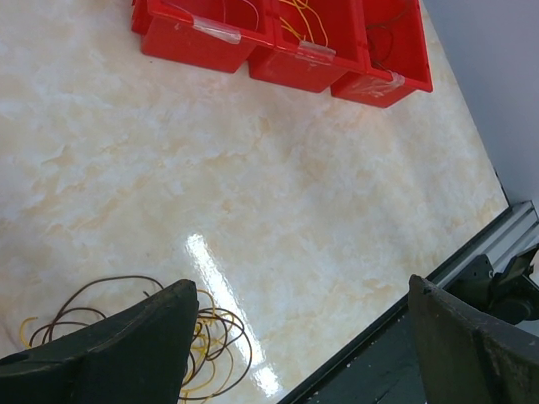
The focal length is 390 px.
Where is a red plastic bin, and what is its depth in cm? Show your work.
Position in the image: (211, 32)
Opposite edges: (142, 35), (272, 35)
Apparent span = 272 - 142 = 130 px
Actual span: about 12.3 cm
Distance from the camera = focal length * actual span / apparent span = 390 * 12.3 / 130 = 36.9 cm
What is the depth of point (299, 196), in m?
0.47
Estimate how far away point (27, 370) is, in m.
0.06
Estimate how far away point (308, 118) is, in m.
0.49
